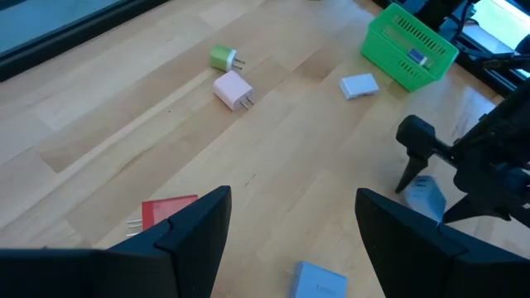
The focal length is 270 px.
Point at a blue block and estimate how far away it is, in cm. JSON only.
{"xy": [319, 284], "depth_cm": 29.6}
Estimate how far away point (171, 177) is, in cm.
33.6
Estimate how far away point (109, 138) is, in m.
0.338
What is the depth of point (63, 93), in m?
0.347
